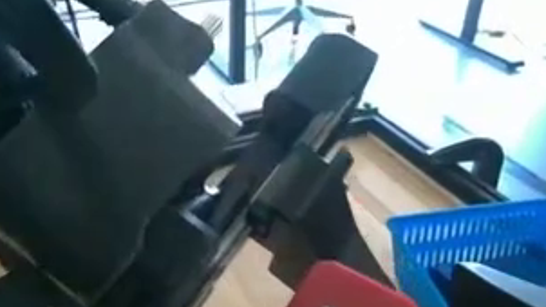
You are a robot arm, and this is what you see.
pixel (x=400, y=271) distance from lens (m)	0.48
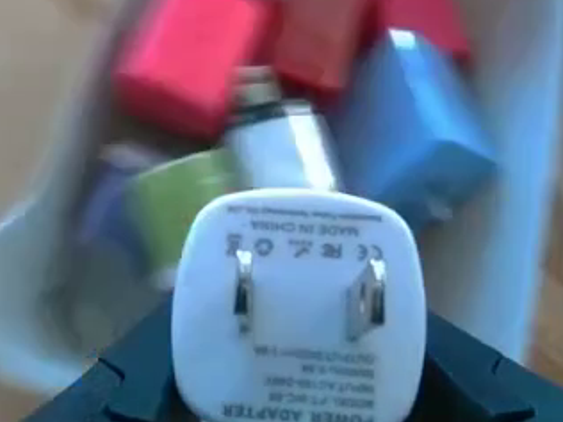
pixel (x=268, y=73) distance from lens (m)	0.19
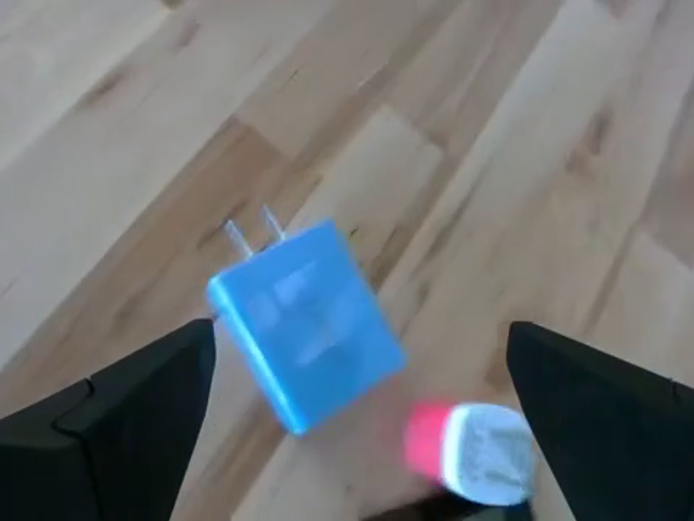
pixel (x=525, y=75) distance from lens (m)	0.24
